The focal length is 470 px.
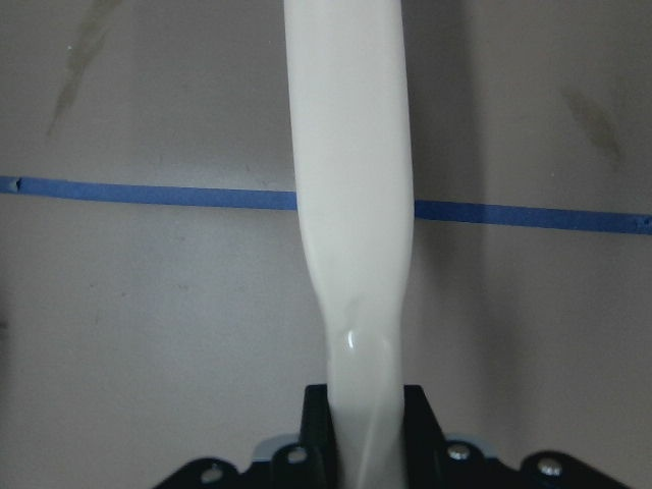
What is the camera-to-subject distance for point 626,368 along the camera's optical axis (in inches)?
9.50

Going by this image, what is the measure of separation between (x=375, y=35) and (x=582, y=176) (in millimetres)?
142

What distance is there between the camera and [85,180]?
25.9 cm

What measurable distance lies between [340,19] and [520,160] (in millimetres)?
128

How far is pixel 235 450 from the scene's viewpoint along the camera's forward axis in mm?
264

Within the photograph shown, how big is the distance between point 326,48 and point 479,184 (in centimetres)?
12.0

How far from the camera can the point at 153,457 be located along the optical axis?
10.57 inches

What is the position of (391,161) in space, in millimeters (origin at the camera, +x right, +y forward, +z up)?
(19, 149, 25)

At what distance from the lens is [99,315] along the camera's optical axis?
26.5 centimetres

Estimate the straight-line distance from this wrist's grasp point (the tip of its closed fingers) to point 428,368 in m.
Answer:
0.100

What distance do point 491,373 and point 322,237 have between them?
0.483ft

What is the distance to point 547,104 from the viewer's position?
23.2 cm

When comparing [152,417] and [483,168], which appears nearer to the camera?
[483,168]

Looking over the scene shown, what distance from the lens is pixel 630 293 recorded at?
23.7 cm

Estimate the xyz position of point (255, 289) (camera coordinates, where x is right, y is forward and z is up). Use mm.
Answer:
(-42, 255, -26)

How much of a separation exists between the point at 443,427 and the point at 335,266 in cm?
14.9

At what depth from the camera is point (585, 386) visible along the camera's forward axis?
244 mm

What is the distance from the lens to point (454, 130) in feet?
0.779

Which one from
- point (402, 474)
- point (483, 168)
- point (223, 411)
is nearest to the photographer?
point (402, 474)

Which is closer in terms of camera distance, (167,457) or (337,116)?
(337,116)

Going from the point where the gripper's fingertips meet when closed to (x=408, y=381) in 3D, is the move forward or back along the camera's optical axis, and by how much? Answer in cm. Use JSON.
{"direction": "forward", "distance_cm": 9.3}

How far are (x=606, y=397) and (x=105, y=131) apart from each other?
0.301 metres

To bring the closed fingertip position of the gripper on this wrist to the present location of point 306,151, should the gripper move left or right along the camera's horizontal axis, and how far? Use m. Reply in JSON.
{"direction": "left", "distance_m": 0.019}

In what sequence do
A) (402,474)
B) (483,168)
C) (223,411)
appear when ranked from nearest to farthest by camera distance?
(402,474) → (483,168) → (223,411)

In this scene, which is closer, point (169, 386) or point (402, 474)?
point (402, 474)

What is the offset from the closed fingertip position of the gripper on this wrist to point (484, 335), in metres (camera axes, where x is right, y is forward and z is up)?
(0.069, 0.086, 0.011)

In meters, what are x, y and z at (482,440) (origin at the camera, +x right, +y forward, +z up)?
(0.080, 0.250, -0.106)
